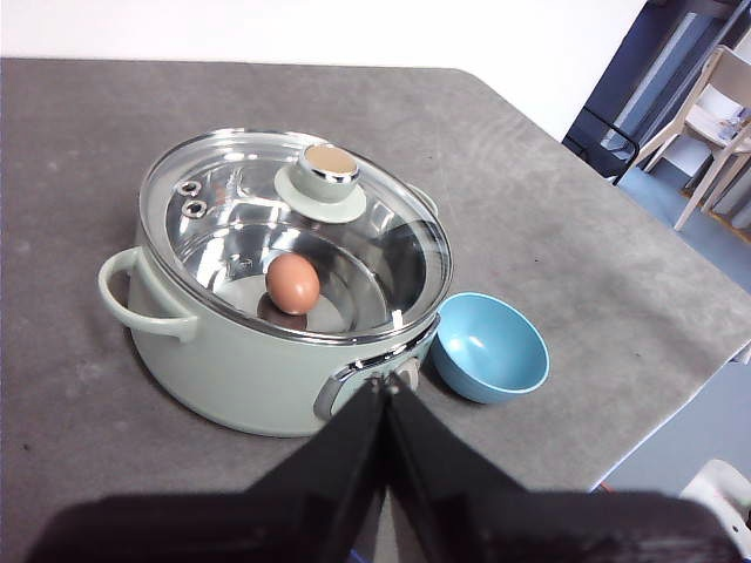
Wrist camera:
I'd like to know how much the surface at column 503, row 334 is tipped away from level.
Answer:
Approx. 55°.
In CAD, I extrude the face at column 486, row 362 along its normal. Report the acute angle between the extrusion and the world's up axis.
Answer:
Approx. 28°.
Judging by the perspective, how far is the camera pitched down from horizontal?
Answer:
Approx. 41°.
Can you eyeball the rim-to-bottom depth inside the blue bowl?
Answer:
Approx. 47 mm.
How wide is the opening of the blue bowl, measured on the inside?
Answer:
Approx. 109 mm.
